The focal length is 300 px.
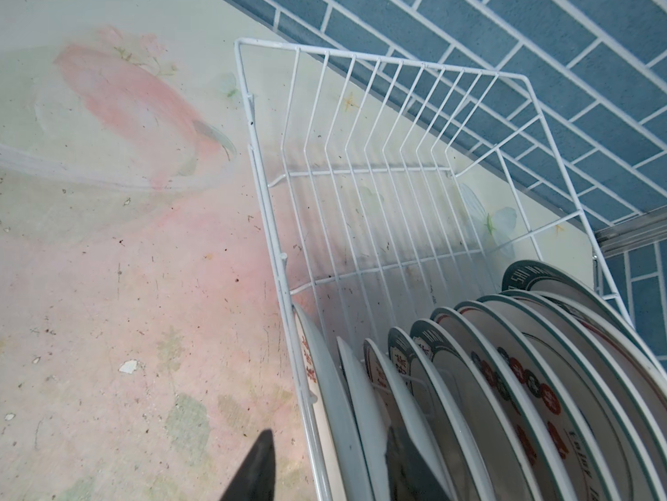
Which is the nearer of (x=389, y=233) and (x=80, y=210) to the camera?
(x=80, y=210)

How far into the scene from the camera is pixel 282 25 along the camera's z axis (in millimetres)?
435

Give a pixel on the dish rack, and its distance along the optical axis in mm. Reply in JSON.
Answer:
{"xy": [357, 170], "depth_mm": 379}

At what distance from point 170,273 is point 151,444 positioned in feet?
0.42

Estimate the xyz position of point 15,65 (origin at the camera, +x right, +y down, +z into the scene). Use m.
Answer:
(-0.289, -0.157, 0.282)

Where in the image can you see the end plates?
(313, 361)

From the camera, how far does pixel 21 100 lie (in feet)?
0.90

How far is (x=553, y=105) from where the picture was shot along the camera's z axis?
416 millimetres

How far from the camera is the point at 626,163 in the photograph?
0.45 metres

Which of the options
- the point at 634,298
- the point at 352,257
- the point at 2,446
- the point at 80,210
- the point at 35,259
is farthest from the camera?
the point at 634,298

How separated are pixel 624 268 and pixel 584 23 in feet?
1.30

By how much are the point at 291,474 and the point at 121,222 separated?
25.5 cm

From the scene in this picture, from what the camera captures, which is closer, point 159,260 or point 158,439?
point 158,439

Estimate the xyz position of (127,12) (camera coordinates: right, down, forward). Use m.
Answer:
(-0.224, -0.241, 0.342)

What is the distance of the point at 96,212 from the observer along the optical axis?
0.867 ft

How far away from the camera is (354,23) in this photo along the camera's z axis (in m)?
0.41

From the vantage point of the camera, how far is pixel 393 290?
0.35m

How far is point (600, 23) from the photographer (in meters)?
0.34

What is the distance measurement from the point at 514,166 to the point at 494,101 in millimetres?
120
